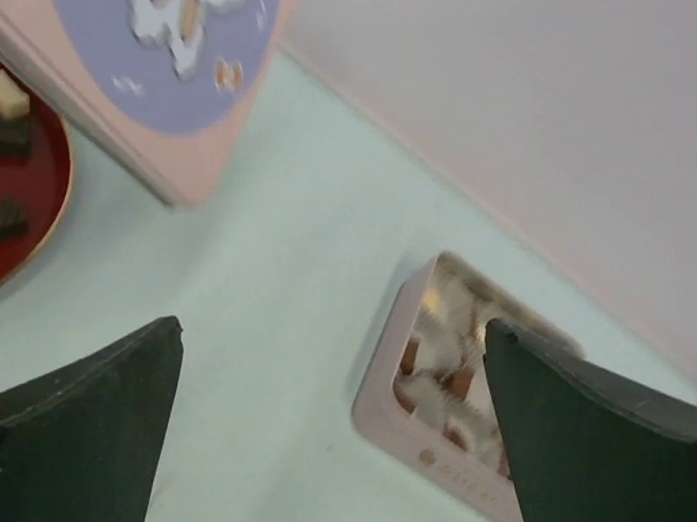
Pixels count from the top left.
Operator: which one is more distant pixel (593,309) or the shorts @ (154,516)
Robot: I can't see the shorts here.
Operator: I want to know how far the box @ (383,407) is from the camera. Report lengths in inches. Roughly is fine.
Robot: approximately 15 in
